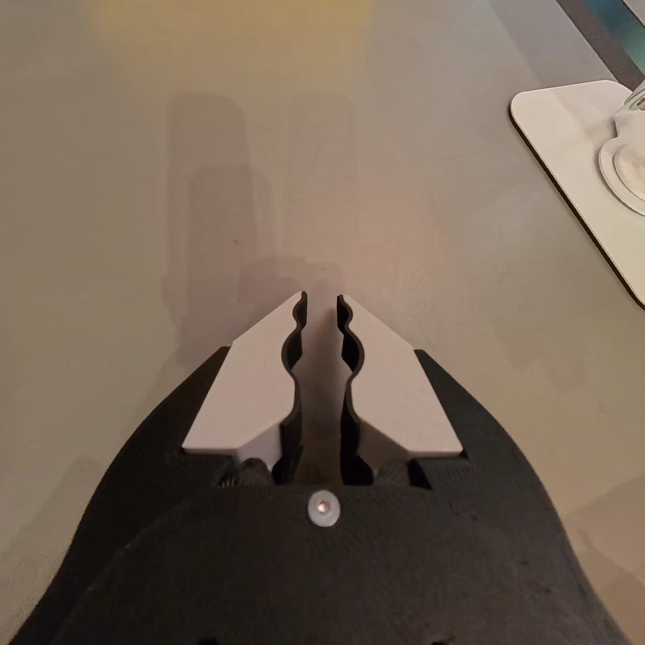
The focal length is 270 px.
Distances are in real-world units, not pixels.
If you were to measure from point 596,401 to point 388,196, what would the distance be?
0.190m

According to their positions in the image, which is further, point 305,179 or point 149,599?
point 305,179

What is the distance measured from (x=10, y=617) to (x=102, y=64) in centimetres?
29.6

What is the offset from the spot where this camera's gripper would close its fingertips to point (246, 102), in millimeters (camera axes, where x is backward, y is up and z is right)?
(-41, 142, -55)

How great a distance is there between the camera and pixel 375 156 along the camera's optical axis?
0.200 metres

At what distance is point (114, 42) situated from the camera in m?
0.188

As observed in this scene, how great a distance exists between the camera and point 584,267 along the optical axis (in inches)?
7.99

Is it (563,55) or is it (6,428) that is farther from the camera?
(563,55)

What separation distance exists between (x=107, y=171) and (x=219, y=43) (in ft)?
0.456

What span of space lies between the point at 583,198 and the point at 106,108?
1.164 feet

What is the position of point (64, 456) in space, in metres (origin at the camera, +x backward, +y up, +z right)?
(-0.118, -0.058, -0.112)

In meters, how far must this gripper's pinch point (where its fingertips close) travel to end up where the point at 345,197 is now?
0.079

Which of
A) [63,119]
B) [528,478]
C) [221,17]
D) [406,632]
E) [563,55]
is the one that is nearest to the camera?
[406,632]

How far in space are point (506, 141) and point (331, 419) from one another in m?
0.268

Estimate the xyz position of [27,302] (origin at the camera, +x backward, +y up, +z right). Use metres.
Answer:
(-0.133, 0.010, -0.145)

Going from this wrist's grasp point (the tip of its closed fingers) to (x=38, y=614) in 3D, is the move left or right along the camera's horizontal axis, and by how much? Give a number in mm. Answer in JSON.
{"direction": "left", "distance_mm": 43}

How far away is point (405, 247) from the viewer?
0.596ft

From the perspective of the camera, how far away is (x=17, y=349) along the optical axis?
0.126 meters

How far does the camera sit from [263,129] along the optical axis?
0.620 ft

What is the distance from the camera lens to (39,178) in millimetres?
151

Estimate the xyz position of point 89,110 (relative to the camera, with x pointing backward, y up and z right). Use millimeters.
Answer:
(-169, 133, -146)

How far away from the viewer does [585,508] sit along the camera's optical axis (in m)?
0.151

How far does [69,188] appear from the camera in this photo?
0.153 metres

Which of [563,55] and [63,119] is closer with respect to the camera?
[63,119]

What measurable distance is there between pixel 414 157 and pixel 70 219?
0.746 feet

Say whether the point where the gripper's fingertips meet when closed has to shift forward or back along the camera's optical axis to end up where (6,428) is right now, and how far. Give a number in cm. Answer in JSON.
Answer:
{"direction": "back", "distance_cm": 3.6}

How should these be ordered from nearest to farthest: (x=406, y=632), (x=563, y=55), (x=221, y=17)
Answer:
(x=406, y=632), (x=221, y=17), (x=563, y=55)
